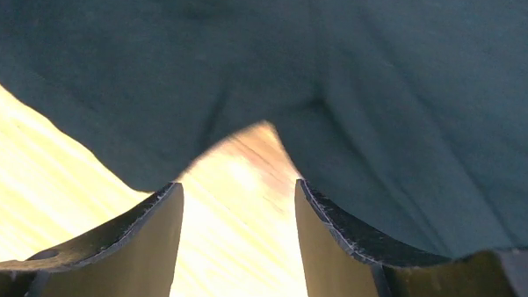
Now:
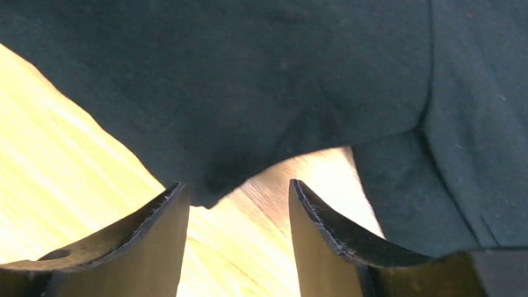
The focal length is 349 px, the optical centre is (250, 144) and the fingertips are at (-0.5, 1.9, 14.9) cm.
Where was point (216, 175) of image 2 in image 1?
[161, 162]
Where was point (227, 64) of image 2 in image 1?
[156, 61]
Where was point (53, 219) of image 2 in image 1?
[28, 220]
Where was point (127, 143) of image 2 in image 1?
[83, 141]
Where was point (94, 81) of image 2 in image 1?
[48, 88]
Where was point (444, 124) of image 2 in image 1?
[343, 94]
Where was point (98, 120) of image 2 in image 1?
[56, 123]
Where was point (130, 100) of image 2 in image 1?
[81, 102]
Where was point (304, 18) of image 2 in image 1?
[211, 13]
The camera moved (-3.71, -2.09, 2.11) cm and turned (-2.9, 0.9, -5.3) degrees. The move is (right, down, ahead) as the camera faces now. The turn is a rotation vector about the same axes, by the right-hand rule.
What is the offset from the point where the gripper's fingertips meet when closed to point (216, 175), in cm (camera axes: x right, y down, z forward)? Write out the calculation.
In image 1: (161, 162)
Lens distortion: small
Without the rotation = (161, 162) rotated by (2.9, -0.9, 5.3) degrees = (155, 136)
Parallax in x = 155 - 216 = -61 px
Pixels from centre = 155 - 250 = -95 px
Depth = (focal length × move right - pixels from centre × move ahead) / parallax = (349 × (-3.71) - (-95) × 2.11) / (-61) = (-1294.79 - (-200.45)) / (-61) = -1094.34 / (-61) = 17.9 cm
Right of the camera = (x - centre x) × depth / focal length = (216 - 250) × 17.9 / 349 = -1.7 cm
Down from the camera = (y - centre y) × depth / focal length = (175 - 144) × 17.9 / 349 = 1.6 cm
Offset = (right, down, depth) - fingertips = (-1.7, 1.6, 17.9) - (-0.5, 1.9, 14.9) = (-1.2, -0.3, 3.0) cm
Would closing now pinch that exact spot? no
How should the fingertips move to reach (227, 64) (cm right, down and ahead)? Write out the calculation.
In image 1: (156, 61)
Lens distortion: small
Without the rotation = (156, 61) rotated by (2.9, -0.9, 5.3) degrees = (158, 33)
Parallax in x = 158 - 227 = -69 px
Pixels from centre = 158 - 250 = -92 px
Depth = (focal length × move right - pixels from centre × move ahead) / parallax = (349 × (-3.71) - (-92) × 2.11) / (-69) = (-1294.79 - (-194.12)) / (-69) = -1100.67 / (-69) = 16.0 cm
Right of the camera = (x - centre x) × depth / focal length = (227 - 250) × 16.0 / 349 = -1.1 cm
Down from the camera = (y - centre y) × depth / focal length = (64 - 144) × 16.0 / 349 = -3.7 cm
Offset = (right, down, depth) - fingertips = (-1.1, -3.7, 16.0) - (-0.5, 1.9, 14.9) = (-0.6, -5.6, 1.1) cm
Would closing now pinch that exact spot? no
